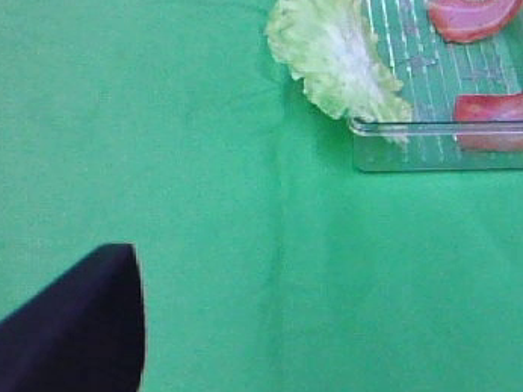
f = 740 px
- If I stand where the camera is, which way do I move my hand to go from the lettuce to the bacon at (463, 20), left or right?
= right
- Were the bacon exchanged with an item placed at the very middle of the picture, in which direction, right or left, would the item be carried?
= right
